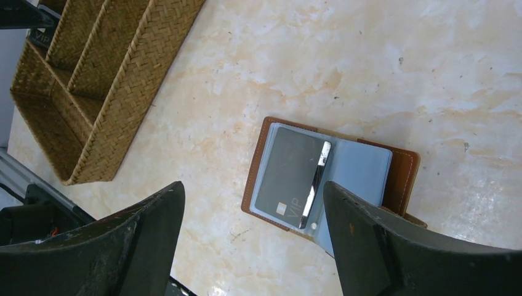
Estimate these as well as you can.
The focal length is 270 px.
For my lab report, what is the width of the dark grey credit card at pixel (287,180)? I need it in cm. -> 5 cm, roughly.
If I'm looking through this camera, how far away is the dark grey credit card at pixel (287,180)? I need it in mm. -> It's 255 mm away.
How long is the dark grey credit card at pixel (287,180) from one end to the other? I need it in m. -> I'd say 0.08 m.
